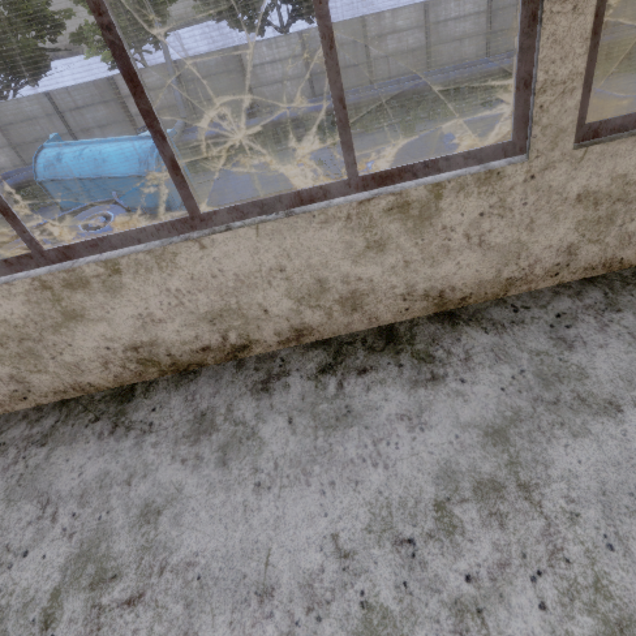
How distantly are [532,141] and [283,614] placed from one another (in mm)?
2054

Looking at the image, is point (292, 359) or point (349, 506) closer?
point (349, 506)

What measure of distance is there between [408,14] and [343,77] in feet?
12.8

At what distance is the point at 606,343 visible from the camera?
6.32ft

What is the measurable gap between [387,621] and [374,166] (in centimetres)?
1482

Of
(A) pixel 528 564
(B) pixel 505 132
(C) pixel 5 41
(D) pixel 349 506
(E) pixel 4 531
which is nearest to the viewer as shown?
(A) pixel 528 564

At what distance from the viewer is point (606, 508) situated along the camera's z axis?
1471mm

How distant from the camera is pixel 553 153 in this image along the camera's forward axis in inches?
68.2

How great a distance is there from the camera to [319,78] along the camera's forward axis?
19062mm

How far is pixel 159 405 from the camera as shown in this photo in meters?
2.32

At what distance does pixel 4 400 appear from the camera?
2494 millimetres

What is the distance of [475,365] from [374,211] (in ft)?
2.94

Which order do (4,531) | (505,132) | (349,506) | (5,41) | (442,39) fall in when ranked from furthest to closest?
(5,41) → (442,39) → (505,132) → (4,531) → (349,506)

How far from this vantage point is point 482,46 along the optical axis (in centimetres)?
1849

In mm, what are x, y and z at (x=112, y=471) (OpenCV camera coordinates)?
(-954, 706, 2101)

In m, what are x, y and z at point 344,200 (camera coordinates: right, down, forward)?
(0.12, -0.54, 1.85)

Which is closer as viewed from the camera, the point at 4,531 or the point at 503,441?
the point at 503,441

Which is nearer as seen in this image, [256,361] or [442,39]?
[256,361]

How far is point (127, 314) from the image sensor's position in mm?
2154

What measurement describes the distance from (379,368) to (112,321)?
1.36 m

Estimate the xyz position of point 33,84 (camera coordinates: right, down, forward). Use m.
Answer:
(-14.97, -12.43, 22.13)

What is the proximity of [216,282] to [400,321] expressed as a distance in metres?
1.02

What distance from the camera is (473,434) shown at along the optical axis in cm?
178
